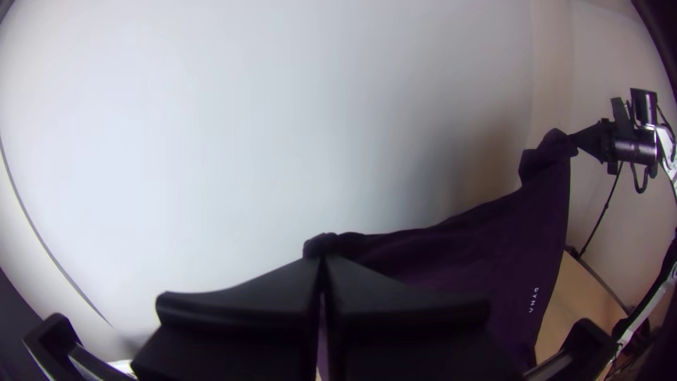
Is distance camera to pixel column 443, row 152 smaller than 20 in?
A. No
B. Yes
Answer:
A.
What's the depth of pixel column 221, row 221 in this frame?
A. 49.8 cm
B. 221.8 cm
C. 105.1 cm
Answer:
A.
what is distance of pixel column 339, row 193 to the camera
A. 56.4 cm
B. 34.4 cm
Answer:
A.
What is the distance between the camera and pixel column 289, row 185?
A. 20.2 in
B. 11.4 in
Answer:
A.
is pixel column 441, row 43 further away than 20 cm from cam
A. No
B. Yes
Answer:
B.
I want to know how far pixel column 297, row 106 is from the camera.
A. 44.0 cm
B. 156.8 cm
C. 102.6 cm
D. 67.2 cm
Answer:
A.
